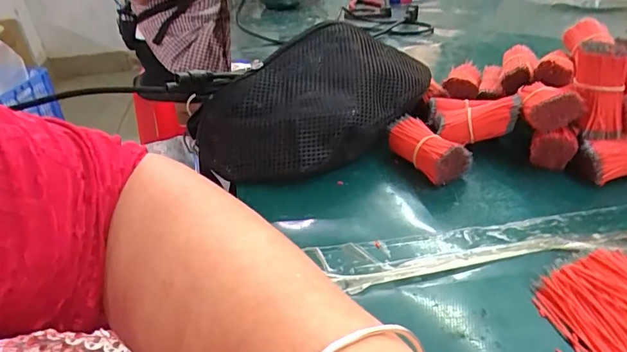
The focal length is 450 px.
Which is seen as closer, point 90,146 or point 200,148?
point 90,146

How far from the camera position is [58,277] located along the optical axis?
21.5 centimetres

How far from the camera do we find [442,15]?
0.945m

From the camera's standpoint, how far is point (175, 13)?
1.176 meters

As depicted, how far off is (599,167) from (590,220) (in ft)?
0.175

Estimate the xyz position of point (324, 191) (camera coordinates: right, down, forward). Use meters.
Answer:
(0.009, 0.013, 0.370)

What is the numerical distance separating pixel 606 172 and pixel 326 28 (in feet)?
0.903

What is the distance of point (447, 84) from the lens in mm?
461

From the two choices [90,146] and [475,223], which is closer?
[90,146]

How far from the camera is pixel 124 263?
0.701ft

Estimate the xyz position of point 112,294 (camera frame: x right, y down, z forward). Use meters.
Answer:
(-0.100, 0.059, 0.223)

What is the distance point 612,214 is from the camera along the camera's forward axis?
332mm

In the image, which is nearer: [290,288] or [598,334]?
[290,288]

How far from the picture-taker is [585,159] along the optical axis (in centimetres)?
36.1

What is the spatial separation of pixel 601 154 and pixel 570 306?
0.159 m

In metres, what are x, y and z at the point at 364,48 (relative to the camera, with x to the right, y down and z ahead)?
(0.049, -0.123, 0.431)

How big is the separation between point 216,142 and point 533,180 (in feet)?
0.906

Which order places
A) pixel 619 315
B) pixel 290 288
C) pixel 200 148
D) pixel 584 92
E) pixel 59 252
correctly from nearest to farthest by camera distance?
1. pixel 290 288
2. pixel 59 252
3. pixel 619 315
4. pixel 584 92
5. pixel 200 148

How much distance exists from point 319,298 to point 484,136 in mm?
272

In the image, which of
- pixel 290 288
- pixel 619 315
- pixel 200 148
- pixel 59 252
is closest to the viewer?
pixel 290 288

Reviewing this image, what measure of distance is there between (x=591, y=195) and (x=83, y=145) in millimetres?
363

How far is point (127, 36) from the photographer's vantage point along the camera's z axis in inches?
52.43

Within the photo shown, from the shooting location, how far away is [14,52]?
2.014 m
